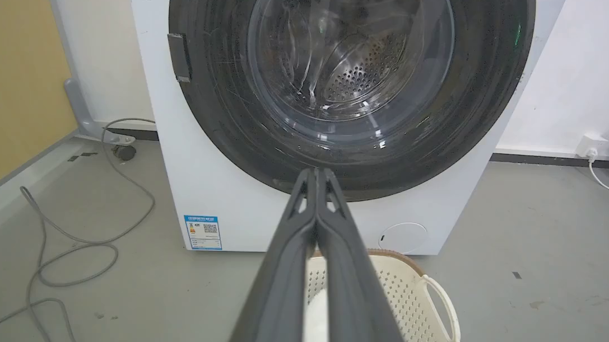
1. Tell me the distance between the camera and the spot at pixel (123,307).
566 millimeters
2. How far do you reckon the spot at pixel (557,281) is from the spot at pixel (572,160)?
762 millimeters
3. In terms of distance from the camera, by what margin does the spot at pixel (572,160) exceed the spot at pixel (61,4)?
281 millimeters
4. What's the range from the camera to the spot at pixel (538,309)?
593 millimeters
